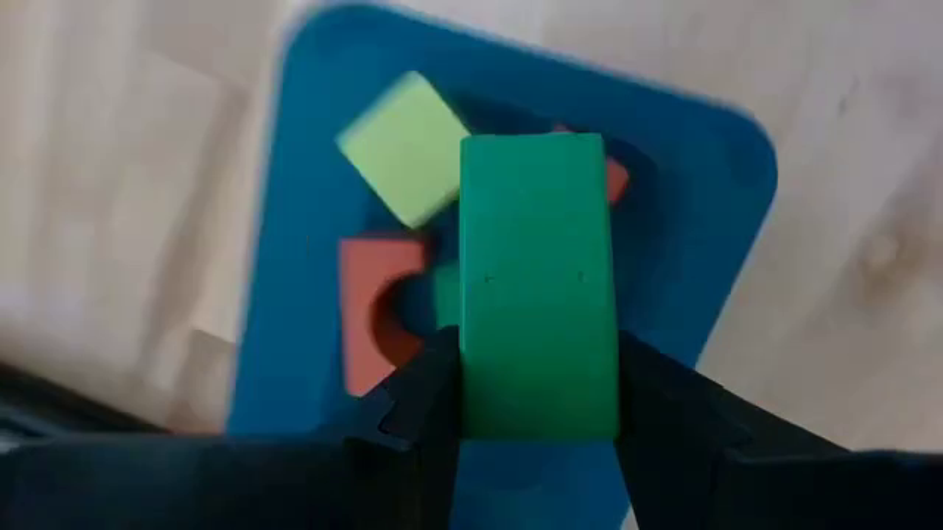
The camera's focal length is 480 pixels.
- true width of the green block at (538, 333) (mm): 28
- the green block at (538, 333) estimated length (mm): 57
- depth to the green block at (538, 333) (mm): 87
